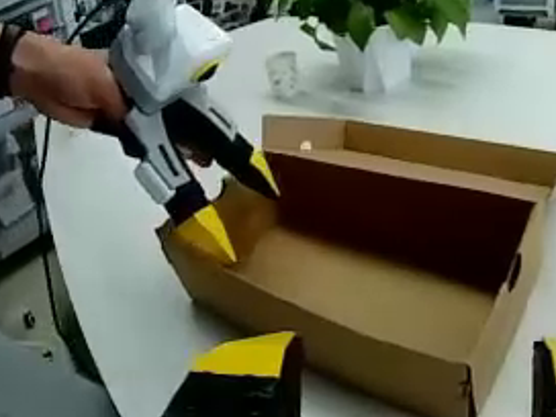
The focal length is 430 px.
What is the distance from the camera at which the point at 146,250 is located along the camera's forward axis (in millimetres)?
529

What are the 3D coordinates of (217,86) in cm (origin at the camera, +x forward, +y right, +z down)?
(106.5, -16.2, -29.7)

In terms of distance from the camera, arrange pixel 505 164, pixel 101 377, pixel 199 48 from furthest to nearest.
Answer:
pixel 505 164 > pixel 101 377 > pixel 199 48

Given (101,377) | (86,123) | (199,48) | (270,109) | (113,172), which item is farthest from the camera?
(270,109)

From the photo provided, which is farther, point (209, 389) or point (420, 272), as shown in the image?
point (420, 272)

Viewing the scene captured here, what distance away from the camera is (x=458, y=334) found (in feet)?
1.009

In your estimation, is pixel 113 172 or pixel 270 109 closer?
pixel 113 172

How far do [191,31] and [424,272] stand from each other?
282 mm

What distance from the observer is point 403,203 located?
1.214ft

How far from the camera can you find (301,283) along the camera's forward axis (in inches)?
16.14

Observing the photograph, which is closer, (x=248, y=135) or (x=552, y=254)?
(x=552, y=254)

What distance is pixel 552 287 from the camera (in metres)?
0.311

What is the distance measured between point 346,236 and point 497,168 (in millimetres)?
185

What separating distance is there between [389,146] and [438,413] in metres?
0.354

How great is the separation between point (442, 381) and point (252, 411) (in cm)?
17.7

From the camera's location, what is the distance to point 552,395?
0.068 m

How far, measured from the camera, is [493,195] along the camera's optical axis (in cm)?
30.0

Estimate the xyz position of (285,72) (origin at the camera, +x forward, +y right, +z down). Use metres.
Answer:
(0.841, 0.008, -0.269)

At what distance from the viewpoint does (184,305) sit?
431mm

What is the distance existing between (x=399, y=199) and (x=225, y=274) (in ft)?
0.545

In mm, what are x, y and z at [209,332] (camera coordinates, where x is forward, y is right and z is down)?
(392, -69, 114)

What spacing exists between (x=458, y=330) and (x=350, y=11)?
0.509 m

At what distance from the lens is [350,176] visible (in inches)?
15.73
